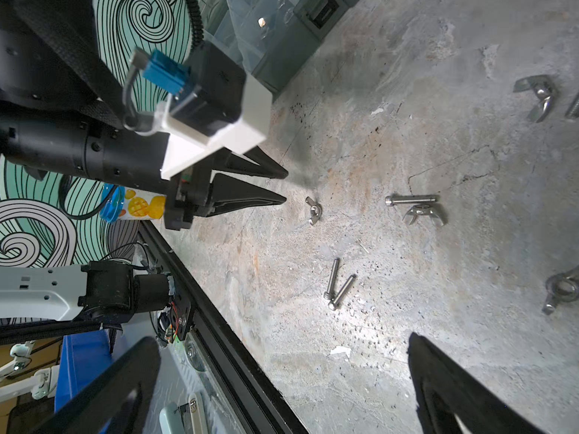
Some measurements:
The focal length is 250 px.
### How far is it from the fingertips to the long screw at column 336, row 262? No need to be exact. Tell me briefly.
15cm, roughly.

### For the next grasp on the silver screw at column 334, row 304, shift left or shift right? Tell me briefly.
Right.

### Along the approach axis only, how far from the fingertips to the silver screw at column 334, row 304? No need to be exact. Tell me briefly.
Roughly 11cm ahead of the tips.

